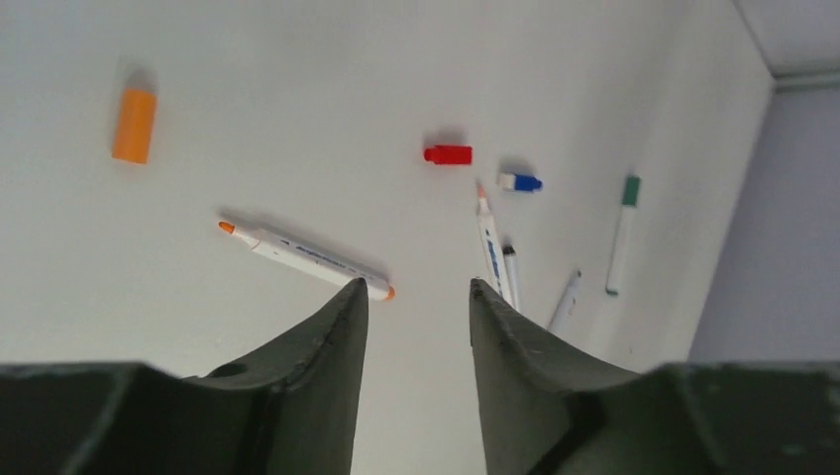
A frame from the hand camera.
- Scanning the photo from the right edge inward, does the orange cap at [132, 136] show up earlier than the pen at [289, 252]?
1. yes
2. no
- 2
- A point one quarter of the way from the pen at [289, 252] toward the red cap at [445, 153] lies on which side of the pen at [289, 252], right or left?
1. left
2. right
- 2
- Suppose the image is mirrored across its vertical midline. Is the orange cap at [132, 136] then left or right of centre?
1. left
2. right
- 2
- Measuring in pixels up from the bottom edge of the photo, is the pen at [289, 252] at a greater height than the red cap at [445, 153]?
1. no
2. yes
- 1
